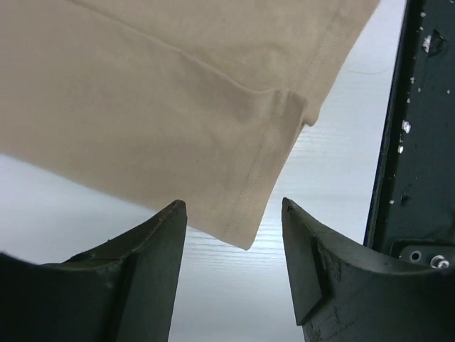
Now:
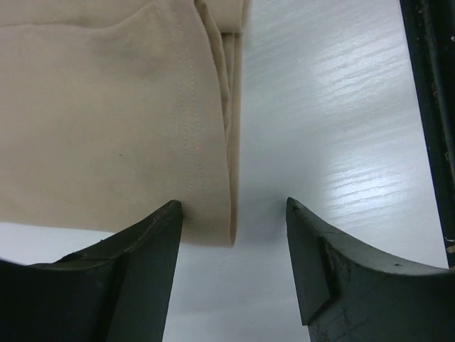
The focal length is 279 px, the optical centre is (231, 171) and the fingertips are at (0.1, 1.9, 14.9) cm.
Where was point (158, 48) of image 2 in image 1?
[262, 111]
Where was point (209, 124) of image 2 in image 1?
[271, 167]
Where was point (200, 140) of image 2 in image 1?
[260, 174]
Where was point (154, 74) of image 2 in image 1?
[249, 122]
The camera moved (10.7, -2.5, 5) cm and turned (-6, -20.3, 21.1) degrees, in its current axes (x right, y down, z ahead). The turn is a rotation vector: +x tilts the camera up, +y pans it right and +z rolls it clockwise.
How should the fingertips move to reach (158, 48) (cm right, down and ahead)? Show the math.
In image 1: (262, 111)
Lens distortion: small
With the camera's turn undone = (262, 111) rotated by (6, 20.3, -21.1) degrees = (337, 45)
Shift in x = 337 − 158 = 179 px
Pixels from centre = 337 − 231 = 106 px
Depth = (focal length × move right − pixels from centre × move ahead) / shift = (279 × 10.7 − 106 × 5) / 179 = (2985.3 − 530) / 179 = 2455.3 / 179 = 13.7 cm
Right of the camera = (x − centre x) × depth / focal length = (158 − 231) × 13.7 / 279 = -3.6 cm
Down from the camera = (y − centre y) × depth / focal length = (48 − 171) × 13.7 / 279 = -6.0 cm
From the fingertips = (right, down, depth) − fingertips = (-3.6, -6.0, 13.7) − (0.1, 1.9, 14.9) = (-3.7, -7.9, -1.2) cm
If I closed now, would that point be between the fingertips? no
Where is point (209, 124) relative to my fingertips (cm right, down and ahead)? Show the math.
In image 1: (271, 167)
Lens distortion: small
With the camera's turn undone = (271, 167) rotated by (6, 20.3, -21.1) degrees = (370, 100)
Shift in x = 370 − 209 = 161 px
Pixels from centre = 370 − 231 = 139 px
Depth = (focal length × move right − pixels from centre × move ahead) / shift = (279 × 10.7 − 139 × 5) / 161 = (2985.3 − 695) / 161 = 2290.3 / 161 = 14.2 cm
Right of the camera = (x − centre x) × depth / focal length = (209 − 231) × 14.2 / 279 = -1.1 cm
Down from the camera = (y − centre y) × depth / focal length = (124 − 171) × 14.2 / 279 = -2.4 cm
From the fingertips = (right, down, depth) − fingertips = (-1.1, -2.4, 14.2) − (0.1, 1.9, 14.9) = (-1.2, -4.3, -0.7) cm
If I closed now, would that point be between the fingertips? no
